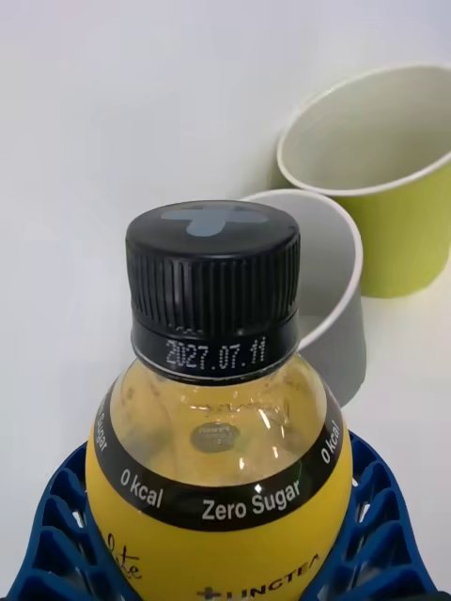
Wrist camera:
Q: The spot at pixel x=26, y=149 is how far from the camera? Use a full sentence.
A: The distance between the lens and the spot at pixel x=26, y=149 is 11.8 inches.
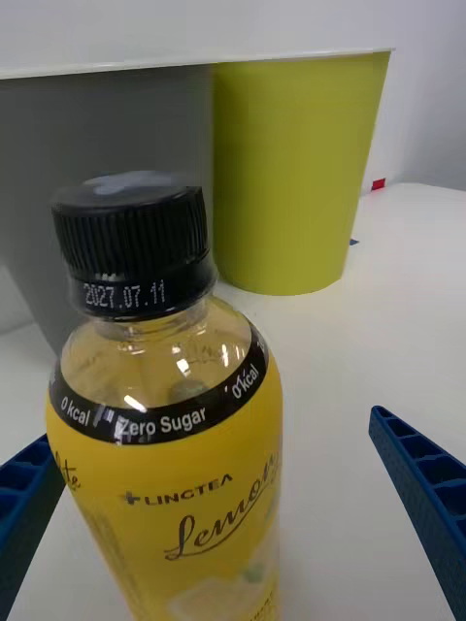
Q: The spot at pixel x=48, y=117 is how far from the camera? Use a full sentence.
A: The distance between the lens and the spot at pixel x=48, y=117 is 7.7 inches.
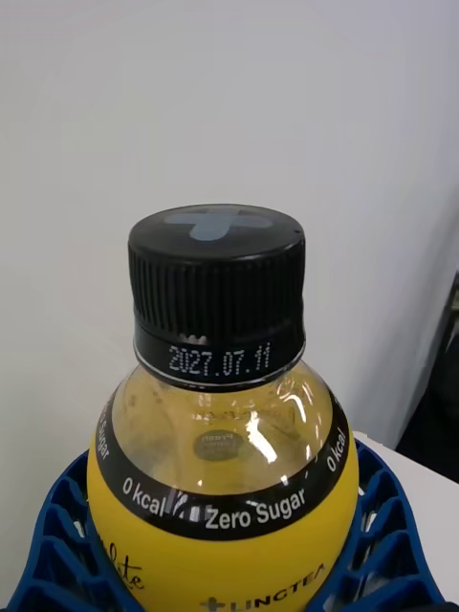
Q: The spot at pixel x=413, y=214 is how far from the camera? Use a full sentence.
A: The distance between the lens and the spot at pixel x=413, y=214 is 20.6 inches.
